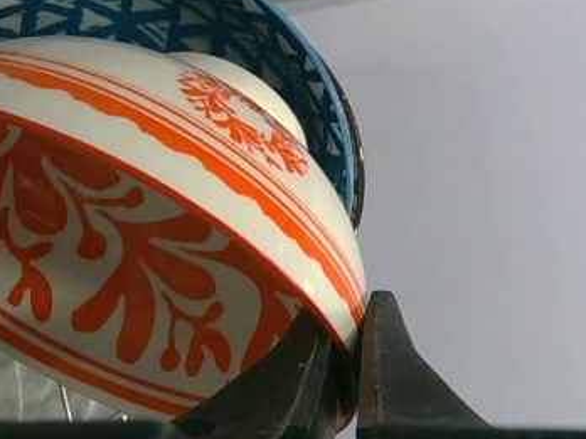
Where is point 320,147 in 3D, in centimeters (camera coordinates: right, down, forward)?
(0.9, -2.3, 21.2)

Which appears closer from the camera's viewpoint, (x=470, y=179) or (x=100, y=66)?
(x=100, y=66)

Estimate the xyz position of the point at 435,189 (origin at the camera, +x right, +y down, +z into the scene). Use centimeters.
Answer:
(13.7, -2.9, 62.6)

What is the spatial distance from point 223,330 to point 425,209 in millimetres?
485

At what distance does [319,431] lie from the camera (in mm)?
80

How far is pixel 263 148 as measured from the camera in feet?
0.389

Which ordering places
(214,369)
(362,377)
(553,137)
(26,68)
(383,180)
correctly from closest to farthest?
(362,377) < (26,68) < (214,369) < (553,137) < (383,180)

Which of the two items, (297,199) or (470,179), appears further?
(470,179)

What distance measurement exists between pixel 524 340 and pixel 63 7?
537mm

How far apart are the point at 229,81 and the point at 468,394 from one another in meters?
0.554

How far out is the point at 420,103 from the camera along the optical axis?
2.043 ft

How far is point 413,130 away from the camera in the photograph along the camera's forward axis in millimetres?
627

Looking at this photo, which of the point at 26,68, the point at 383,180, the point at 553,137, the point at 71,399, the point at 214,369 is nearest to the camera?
the point at 26,68

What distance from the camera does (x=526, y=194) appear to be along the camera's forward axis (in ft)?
1.980

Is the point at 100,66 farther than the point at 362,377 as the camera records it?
Yes

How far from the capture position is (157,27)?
21.0 centimetres

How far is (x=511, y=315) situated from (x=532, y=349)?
3.9 centimetres

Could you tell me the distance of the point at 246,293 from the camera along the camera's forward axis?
0.542 ft

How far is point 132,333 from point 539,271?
0.510 metres

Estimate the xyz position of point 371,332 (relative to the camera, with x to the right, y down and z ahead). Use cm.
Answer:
(1.3, 1.9, 11.1)

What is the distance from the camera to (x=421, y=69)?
61.9 centimetres

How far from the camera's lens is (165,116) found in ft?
0.361

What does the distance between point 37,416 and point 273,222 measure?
206mm
